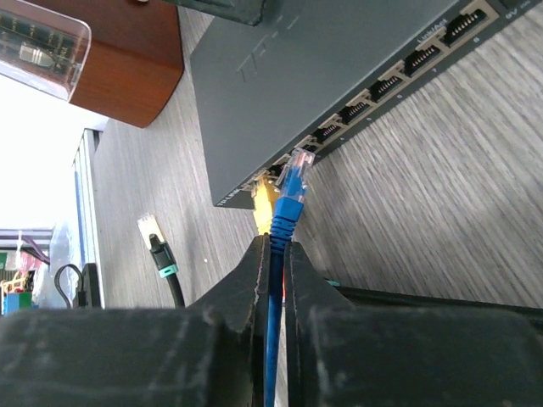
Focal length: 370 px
**Range to the point at (535, 309)?
a. 2 inches b. 4 inches c. 8 inches d. 15 inches**
b.

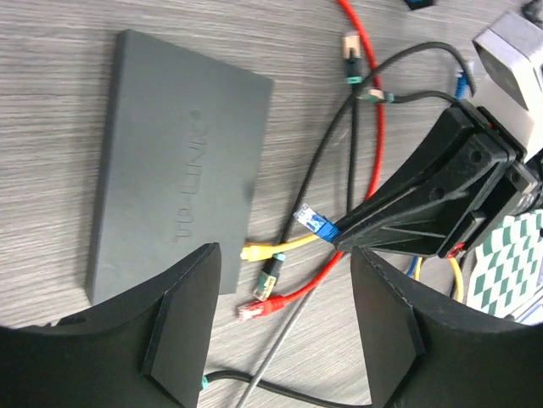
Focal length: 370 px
**Range to the point at (464, 221)?
a. 10 inches b. 7 inches**
a.

